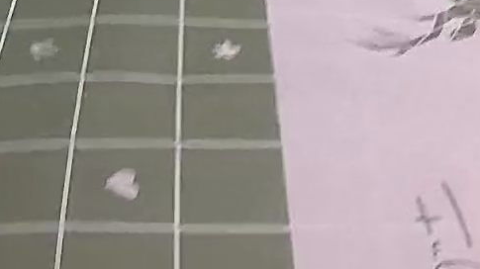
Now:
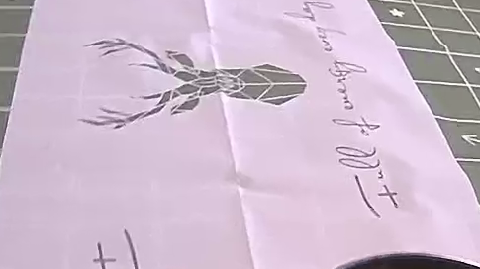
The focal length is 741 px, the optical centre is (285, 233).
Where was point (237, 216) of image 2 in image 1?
out of view
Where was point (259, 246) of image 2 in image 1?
out of view
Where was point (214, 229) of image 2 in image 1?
out of view
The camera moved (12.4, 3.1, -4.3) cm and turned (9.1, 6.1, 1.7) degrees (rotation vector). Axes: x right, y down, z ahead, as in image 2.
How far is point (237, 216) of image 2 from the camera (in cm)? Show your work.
Same point in image 1: out of view, so can't triangulate
Depth ≈ 41.5 cm
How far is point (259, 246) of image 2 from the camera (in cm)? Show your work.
Same point in image 1: out of view, so can't triangulate
Depth ≈ 40.1 cm
